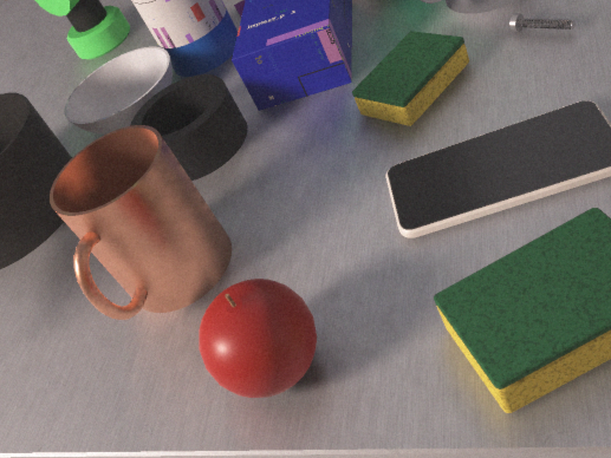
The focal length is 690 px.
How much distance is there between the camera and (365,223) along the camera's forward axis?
1.680ft

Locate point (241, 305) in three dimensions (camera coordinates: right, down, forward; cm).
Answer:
(-3.8, 4.5, 40.6)

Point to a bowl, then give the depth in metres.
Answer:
[118, 90], 0.794 metres

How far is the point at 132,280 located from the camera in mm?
503

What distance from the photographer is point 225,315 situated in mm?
406

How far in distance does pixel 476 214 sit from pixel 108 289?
30.6cm

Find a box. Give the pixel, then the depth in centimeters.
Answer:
[296, 32], 62.0 centimeters

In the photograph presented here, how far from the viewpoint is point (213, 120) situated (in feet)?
2.001

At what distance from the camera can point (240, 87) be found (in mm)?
719

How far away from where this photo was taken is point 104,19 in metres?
0.912

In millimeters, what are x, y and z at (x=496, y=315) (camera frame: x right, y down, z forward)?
(104, 47, 379)

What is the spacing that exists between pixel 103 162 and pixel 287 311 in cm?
21.5

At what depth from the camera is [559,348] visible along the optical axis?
1.158ft

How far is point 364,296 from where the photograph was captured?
1.526 feet

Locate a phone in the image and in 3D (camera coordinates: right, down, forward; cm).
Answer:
(506, 169), at (14.0, -4.2, 48.4)
